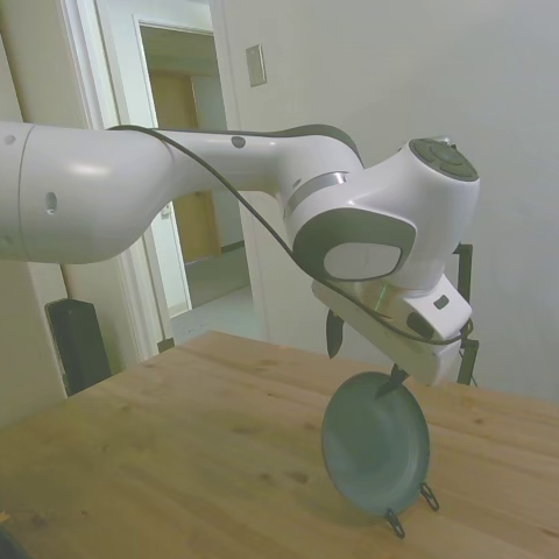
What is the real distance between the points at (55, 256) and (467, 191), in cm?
34.2
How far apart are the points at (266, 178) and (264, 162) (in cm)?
1.9
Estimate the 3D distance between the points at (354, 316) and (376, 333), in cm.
3.5
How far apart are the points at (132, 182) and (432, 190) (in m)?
0.246
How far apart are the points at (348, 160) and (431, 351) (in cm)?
22.0
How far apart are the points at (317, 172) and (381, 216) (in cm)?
7.5
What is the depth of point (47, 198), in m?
0.317
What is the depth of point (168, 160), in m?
0.400
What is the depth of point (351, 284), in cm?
54.7
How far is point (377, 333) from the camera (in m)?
0.548
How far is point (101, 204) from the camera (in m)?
0.333
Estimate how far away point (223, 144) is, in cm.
44.2
